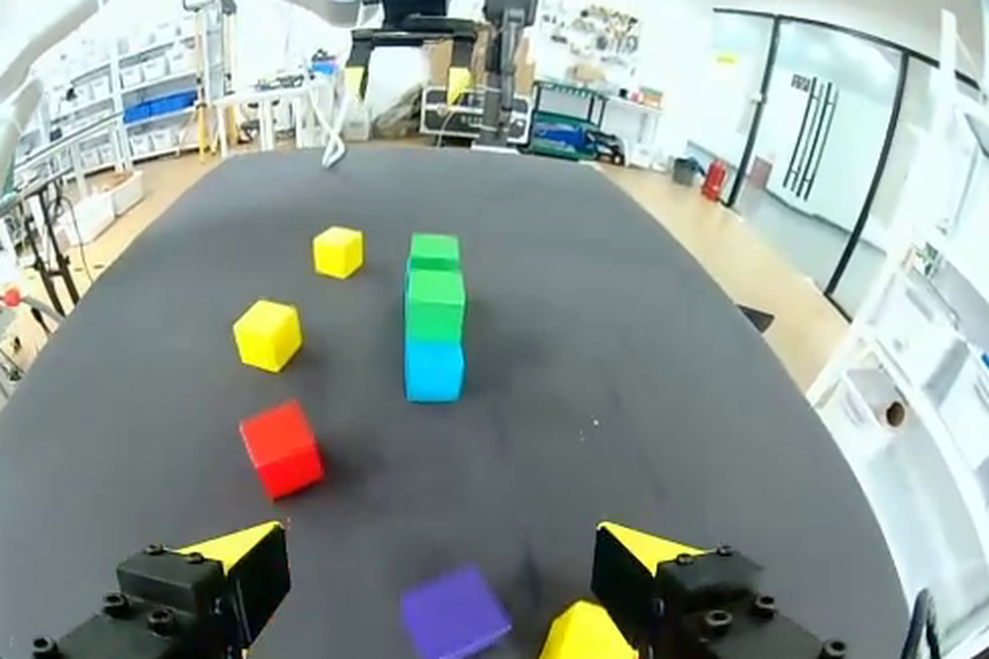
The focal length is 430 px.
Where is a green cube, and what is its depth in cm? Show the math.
Location: (436, 293)
Edges: (405, 306), (464, 306)
Apparent size = 464 - 405 = 59 px
True size ≈ 3.1 cm
Depth = focal length × true size / apparent size = 430 × 3.1 / 59 = 22.6 cm
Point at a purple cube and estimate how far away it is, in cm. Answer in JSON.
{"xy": [454, 615], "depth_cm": 13.2}
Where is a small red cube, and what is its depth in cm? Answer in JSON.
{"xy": [278, 436], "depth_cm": 18.1}
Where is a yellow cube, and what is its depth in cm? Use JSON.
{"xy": [266, 333], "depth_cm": 23.0}
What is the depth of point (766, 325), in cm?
79.4
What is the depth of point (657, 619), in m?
0.068
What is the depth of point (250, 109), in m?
2.899
